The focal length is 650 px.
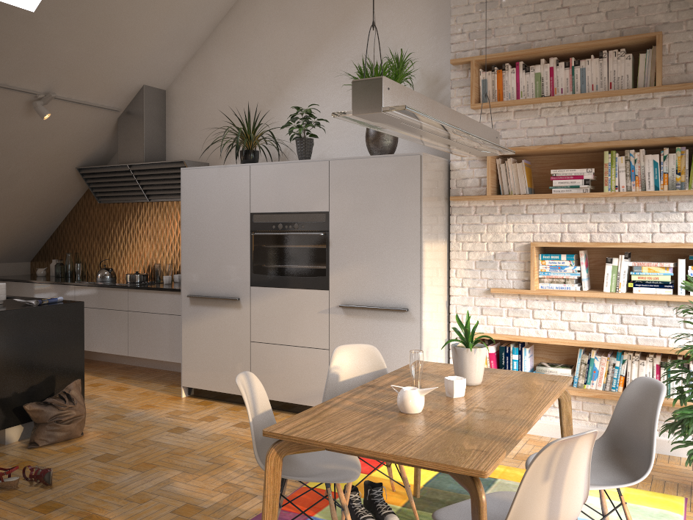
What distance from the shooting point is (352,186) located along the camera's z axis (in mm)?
4805

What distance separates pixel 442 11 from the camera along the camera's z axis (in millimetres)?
5234

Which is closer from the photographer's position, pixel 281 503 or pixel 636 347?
pixel 281 503

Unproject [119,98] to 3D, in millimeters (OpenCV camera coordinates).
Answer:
(-2264, -1605, 6393)

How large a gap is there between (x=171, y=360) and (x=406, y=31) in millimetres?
3576

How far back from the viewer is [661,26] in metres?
4.23

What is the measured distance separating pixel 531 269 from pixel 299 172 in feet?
6.12

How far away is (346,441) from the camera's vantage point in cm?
216

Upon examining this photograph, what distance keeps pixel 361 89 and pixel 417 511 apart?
89.1 inches

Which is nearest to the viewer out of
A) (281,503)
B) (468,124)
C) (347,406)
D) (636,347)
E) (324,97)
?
(347,406)

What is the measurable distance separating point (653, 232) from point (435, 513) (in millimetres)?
2813

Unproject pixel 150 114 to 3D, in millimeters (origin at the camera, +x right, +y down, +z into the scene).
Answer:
(-1992, -1478, 6517)

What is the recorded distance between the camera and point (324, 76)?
5.79m

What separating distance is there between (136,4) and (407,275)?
337 centimetres

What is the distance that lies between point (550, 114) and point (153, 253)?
4.26 m

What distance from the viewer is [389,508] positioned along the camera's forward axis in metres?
3.24

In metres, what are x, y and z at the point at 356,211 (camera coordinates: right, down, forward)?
(0.07, -0.36, 4.80)

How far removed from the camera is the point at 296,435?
223 centimetres

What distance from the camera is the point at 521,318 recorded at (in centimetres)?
475

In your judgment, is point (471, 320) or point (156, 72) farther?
point (156, 72)

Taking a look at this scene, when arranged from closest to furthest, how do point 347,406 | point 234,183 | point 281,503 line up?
point 347,406 < point 281,503 < point 234,183

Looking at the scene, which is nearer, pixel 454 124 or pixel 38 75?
pixel 454 124

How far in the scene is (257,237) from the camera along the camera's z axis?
524 centimetres
